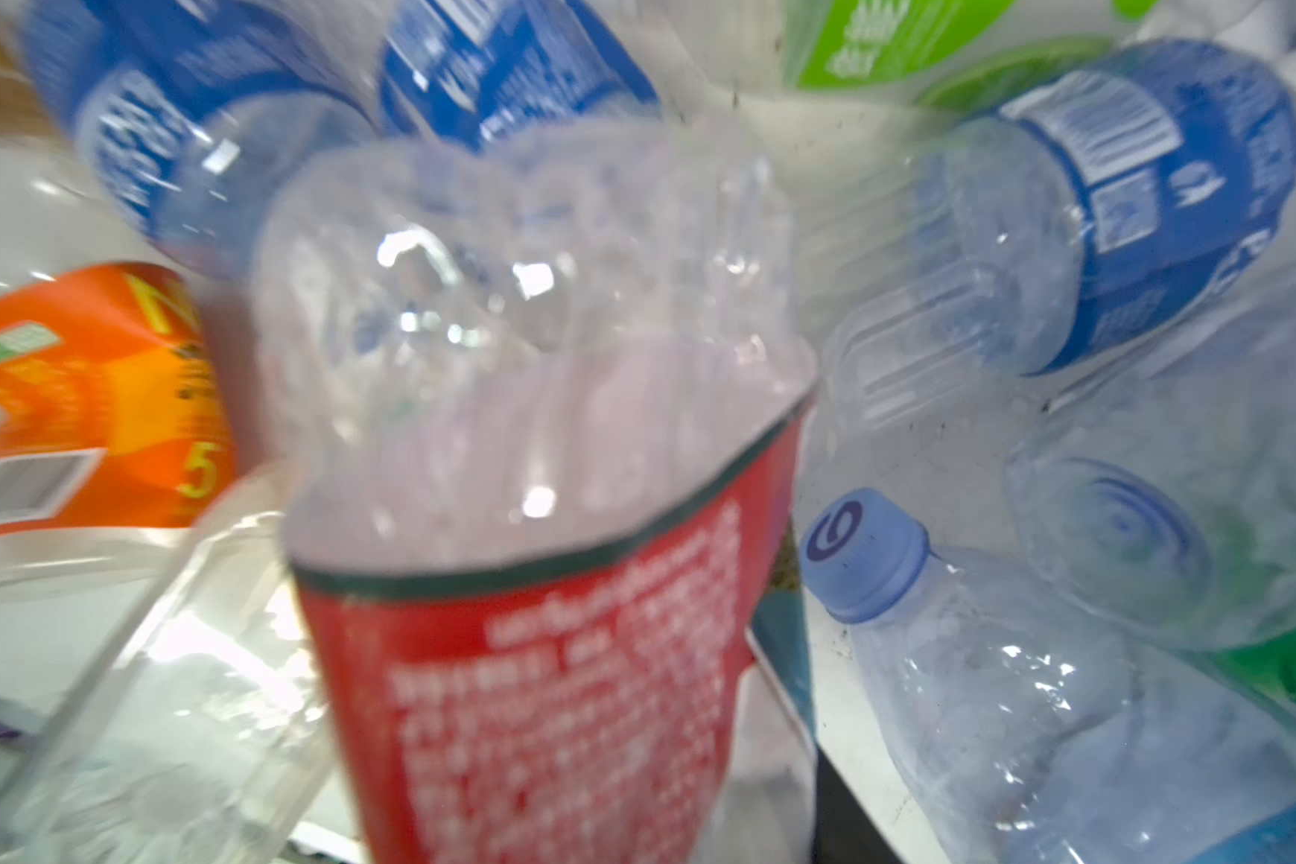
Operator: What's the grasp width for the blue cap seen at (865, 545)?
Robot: 2.9 cm
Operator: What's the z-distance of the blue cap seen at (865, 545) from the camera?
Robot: 12.4 cm
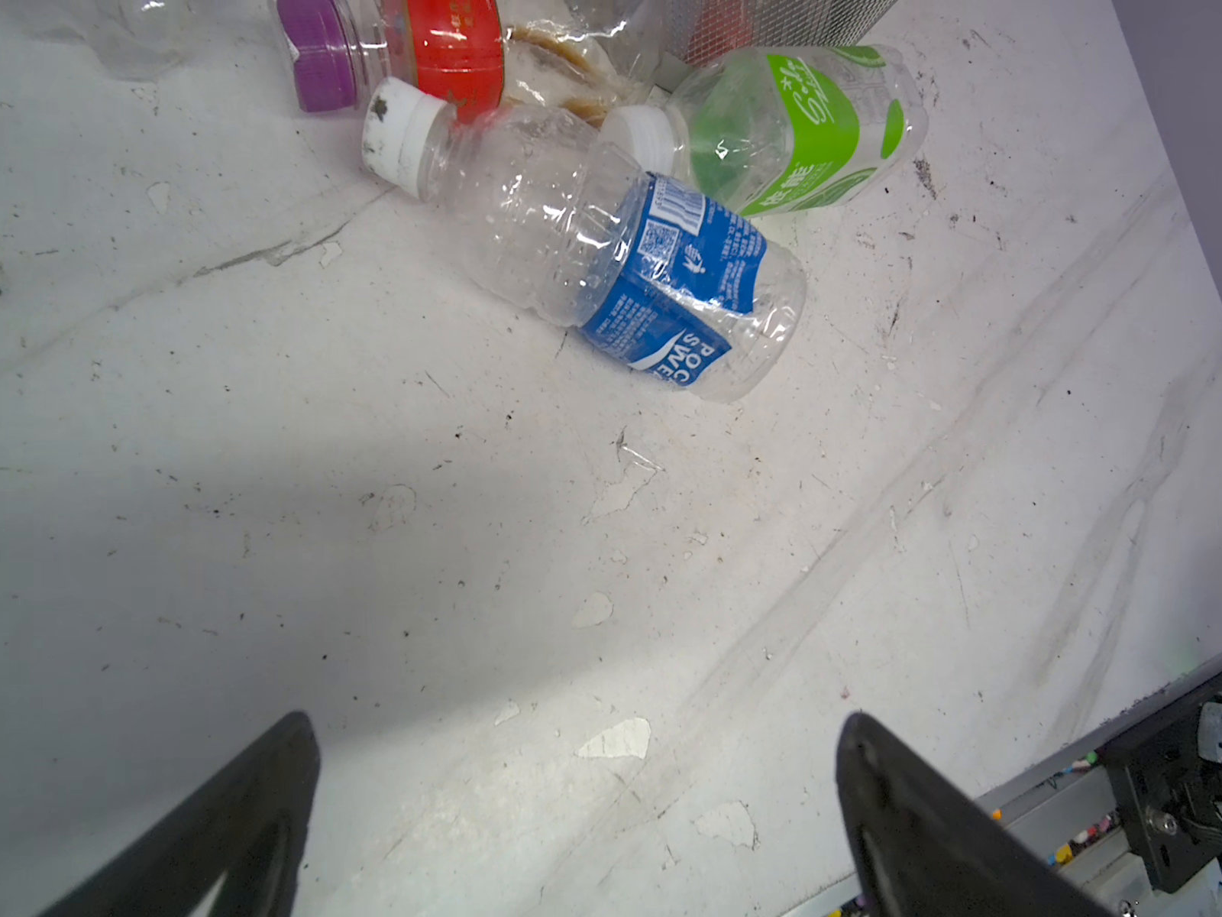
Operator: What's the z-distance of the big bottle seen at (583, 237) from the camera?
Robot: 17.3 cm
